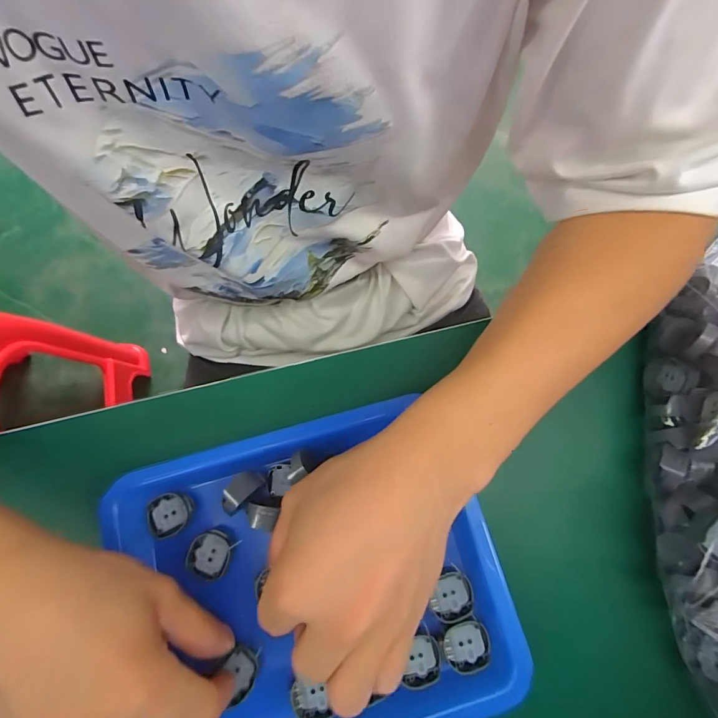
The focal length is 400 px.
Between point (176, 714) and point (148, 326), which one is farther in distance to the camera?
point (148, 326)

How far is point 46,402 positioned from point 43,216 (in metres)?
0.509

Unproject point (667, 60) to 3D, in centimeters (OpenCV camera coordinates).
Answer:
(12.9, -12.5, 16.7)

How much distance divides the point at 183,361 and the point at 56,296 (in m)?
0.349

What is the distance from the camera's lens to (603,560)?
0.895 ft

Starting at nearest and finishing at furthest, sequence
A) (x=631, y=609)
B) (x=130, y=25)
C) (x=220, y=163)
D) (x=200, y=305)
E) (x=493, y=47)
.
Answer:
(x=130, y=25)
(x=493, y=47)
(x=220, y=163)
(x=631, y=609)
(x=200, y=305)

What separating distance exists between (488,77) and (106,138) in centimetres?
19.5

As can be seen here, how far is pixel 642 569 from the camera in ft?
0.839

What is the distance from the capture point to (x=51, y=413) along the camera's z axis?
3.302 feet

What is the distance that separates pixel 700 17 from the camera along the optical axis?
155mm

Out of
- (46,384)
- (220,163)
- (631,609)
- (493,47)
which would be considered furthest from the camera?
(46,384)

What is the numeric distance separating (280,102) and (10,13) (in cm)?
9.9

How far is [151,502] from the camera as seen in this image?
0.252 meters

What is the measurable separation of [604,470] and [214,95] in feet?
1.091

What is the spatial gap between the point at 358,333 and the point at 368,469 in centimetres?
24.2

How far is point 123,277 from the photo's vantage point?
3.420 feet

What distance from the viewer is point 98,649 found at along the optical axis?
0.539ft

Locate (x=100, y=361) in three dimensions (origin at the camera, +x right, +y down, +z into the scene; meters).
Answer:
(-0.549, 0.006, 0.846)

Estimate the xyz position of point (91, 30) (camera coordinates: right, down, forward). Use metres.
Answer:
(-0.102, -0.125, 0.152)

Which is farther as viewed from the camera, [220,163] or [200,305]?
[200,305]

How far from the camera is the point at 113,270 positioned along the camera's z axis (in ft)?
3.460

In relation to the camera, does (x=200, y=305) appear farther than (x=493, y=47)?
Yes

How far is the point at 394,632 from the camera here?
0.592 ft
